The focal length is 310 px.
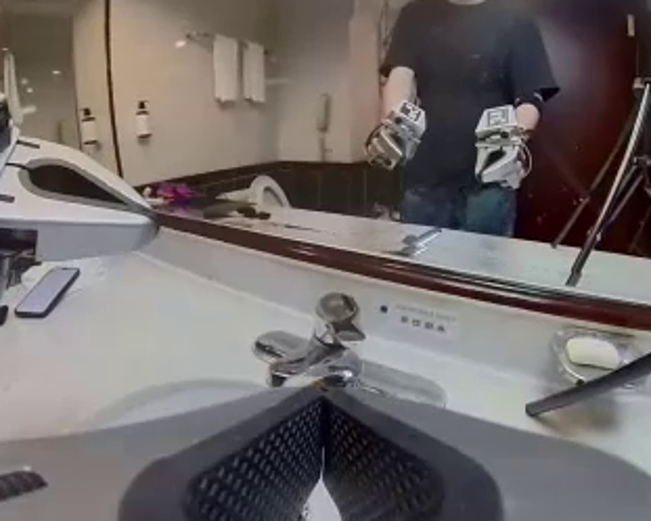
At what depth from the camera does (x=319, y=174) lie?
205.7 centimetres

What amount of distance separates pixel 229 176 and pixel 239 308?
1447 mm

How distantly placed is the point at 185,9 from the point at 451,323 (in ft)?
6.068

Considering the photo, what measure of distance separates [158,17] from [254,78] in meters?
0.659

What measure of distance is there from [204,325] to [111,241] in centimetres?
38.2

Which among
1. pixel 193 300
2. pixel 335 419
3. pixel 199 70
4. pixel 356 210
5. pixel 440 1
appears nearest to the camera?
pixel 335 419

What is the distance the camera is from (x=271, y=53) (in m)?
1.781

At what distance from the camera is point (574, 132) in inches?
45.91

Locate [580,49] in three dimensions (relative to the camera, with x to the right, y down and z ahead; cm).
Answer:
(119.1, -94.7, 102.7)

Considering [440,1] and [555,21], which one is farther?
[555,21]

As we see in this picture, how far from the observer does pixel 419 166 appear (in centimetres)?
99.2

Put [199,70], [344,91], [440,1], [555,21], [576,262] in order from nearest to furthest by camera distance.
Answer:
[576,262], [440,1], [555,21], [199,70], [344,91]

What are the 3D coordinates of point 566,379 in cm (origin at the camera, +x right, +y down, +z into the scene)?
(30.4, 15.9, 33.9)

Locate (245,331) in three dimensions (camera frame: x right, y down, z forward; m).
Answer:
(-0.127, 0.115, 0.498)

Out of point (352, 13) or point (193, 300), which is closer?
point (193, 300)

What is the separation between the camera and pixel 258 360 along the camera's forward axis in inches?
17.17

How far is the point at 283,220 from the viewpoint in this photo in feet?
3.532

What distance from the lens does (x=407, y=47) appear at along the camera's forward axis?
867 mm

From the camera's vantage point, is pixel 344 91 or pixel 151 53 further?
pixel 344 91

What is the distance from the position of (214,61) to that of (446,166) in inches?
53.71

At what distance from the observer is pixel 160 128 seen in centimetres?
135.6

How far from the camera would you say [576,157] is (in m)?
1.198

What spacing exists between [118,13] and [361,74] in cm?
134.8
